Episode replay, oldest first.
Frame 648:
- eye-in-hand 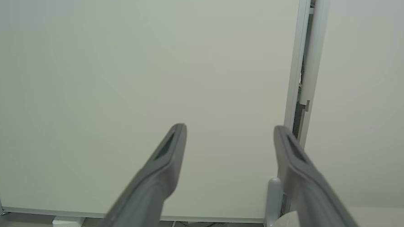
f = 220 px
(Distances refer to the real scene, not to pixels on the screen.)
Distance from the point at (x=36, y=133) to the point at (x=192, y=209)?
53.8 cm
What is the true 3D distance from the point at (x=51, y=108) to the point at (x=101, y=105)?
15.2 cm
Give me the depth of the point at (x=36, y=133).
72.8 cm
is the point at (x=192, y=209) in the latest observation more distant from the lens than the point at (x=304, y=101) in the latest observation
Yes
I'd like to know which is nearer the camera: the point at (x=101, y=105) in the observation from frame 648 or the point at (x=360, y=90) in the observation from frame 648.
The point at (x=360, y=90) in the observation from frame 648
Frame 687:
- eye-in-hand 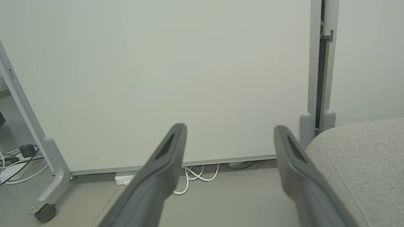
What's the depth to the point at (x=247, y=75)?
69.1 cm
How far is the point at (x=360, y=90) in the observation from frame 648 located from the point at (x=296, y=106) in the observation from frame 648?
18.3 cm
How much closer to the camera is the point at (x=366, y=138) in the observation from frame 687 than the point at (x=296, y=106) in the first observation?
28.1 cm
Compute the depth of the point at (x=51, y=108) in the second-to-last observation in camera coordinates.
70.1 cm
